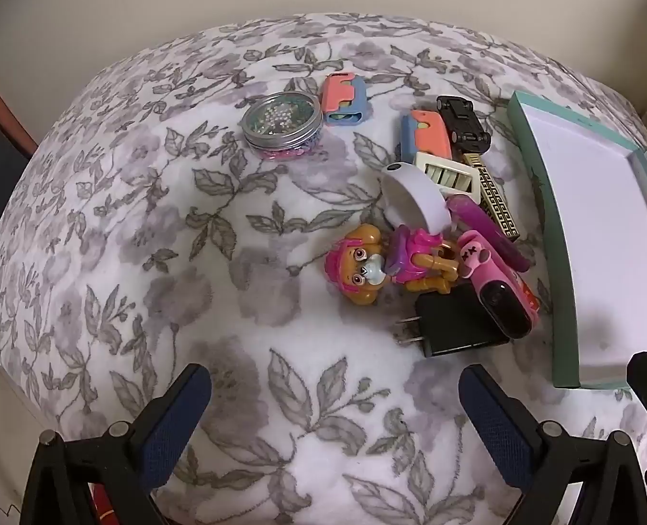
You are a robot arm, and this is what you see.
**Question:** Measure how far the floral blanket at (143,241) and the charger at (454,327) are from each other. In centimetres, please. Leave out the unit.
**Answer:** 25.8

**Question:** Estimate the true distance between the point at (319,73) and the point at (555,213). In centimetres, please. Leave out the unit.
**Answer:** 28.8

**Question:** Can you estimate how far the point at (310,119) is from the point at (277,58) (centimetres)? Leave out the unit.
**Answer:** 18.5

**Question:** Camera distance of the floral blanket at (143,241) (centimetres)? Leave out the unit.
**Answer:** 23.2

**Question:** Seen from the camera, which is farther off, the point at (278,280) or the charger at (454,327)?
**Answer:** point at (278,280)

